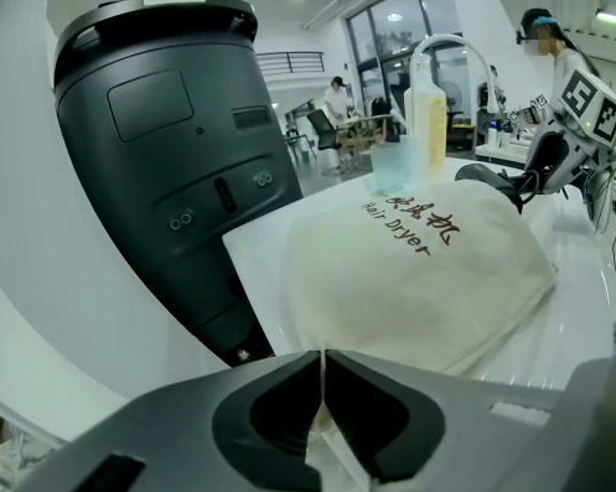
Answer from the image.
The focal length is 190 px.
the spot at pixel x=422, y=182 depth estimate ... 15.6 in
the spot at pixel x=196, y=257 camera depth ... 15.8 in
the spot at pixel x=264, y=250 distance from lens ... 10.2 in
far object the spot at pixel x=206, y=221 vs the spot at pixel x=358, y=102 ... the spot at pixel x=358, y=102
